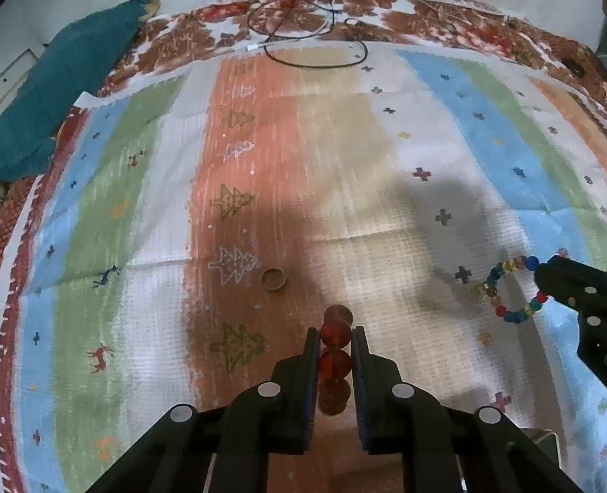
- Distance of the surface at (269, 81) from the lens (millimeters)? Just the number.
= 365
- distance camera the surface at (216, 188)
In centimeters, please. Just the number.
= 26.9
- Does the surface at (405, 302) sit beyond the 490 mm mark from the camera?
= Nope
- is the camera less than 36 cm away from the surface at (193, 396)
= Yep
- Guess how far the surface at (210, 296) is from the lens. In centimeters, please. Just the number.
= 21.4
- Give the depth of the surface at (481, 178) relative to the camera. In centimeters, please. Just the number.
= 25.9
